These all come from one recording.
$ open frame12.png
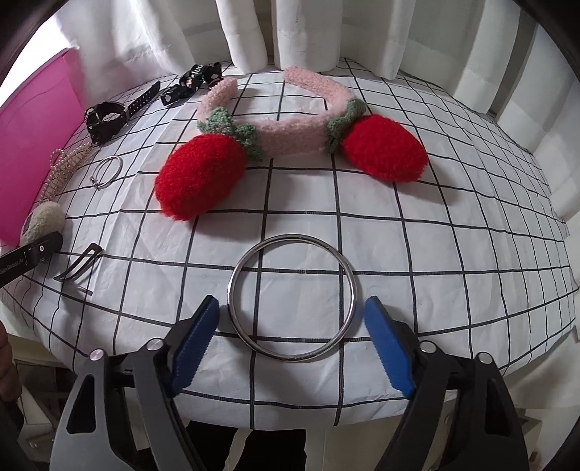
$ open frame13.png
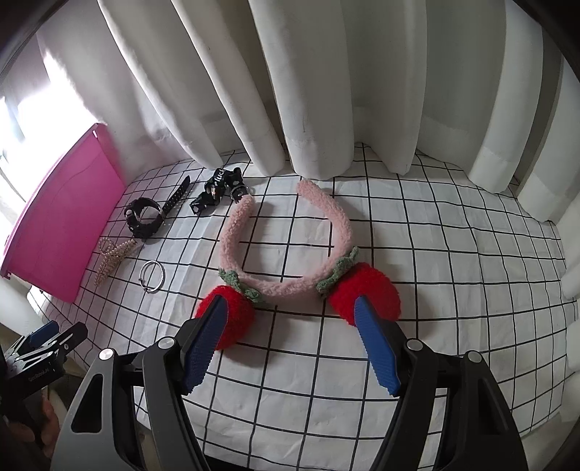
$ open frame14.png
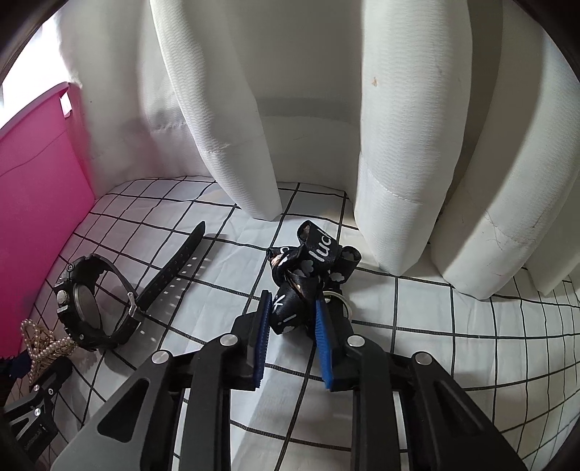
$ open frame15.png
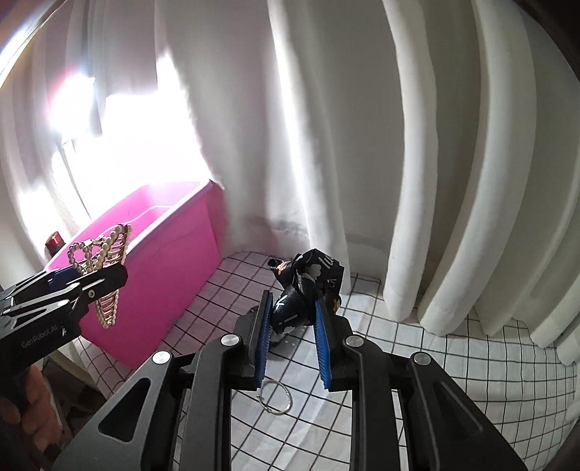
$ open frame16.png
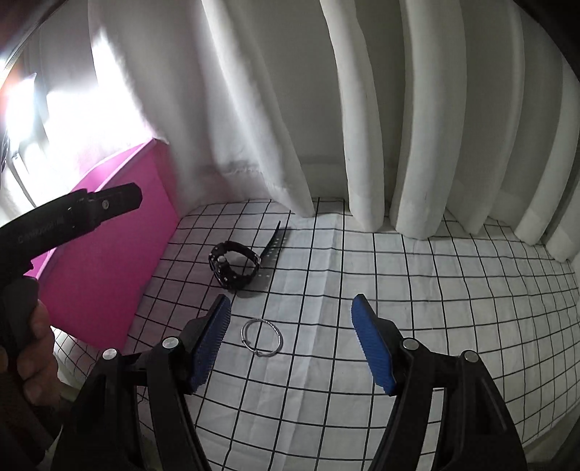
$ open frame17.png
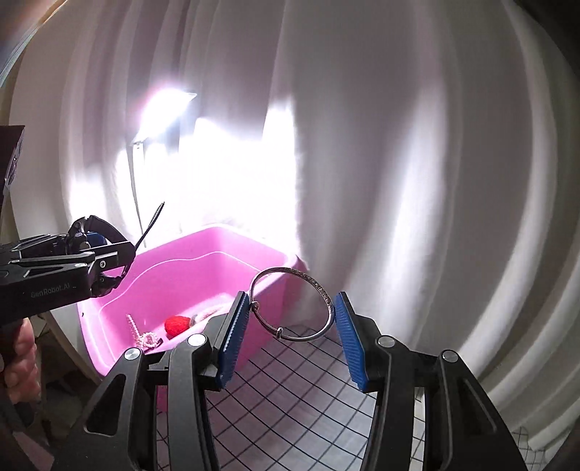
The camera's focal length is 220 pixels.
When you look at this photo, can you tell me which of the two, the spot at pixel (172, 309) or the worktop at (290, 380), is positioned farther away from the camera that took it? The spot at pixel (172, 309)
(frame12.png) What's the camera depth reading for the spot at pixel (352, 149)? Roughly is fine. About 14 cm
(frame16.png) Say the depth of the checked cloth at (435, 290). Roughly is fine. About 25 cm
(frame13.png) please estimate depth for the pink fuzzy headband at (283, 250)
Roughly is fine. About 25 cm
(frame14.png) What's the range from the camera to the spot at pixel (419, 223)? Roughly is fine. About 11 cm
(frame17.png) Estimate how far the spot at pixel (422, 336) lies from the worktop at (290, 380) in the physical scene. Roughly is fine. About 24 cm
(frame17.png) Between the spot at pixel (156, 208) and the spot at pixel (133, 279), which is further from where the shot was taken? The spot at pixel (156, 208)
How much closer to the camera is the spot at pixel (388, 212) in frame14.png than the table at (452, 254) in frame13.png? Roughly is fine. 10 cm
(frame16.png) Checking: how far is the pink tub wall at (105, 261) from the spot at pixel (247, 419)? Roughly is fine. About 27 cm
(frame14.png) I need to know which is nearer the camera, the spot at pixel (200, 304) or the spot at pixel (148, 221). The spot at pixel (200, 304)
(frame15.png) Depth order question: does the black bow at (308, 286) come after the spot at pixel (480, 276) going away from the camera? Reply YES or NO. NO
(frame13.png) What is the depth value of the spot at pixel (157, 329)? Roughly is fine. About 22 cm
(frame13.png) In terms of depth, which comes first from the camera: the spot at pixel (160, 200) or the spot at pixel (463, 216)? The spot at pixel (463, 216)
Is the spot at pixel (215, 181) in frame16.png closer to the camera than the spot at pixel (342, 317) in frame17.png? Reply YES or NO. NO
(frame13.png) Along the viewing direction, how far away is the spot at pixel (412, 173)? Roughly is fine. About 28 cm
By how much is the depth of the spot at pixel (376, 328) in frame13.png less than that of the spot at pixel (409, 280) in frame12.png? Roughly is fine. 4 cm
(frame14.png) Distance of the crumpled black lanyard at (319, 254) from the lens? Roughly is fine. About 12 cm
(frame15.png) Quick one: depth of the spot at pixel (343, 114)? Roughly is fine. About 23 cm
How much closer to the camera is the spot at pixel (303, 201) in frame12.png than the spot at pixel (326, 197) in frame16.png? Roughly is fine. 26 cm
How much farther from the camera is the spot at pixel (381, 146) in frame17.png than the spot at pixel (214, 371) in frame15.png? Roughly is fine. 22 cm
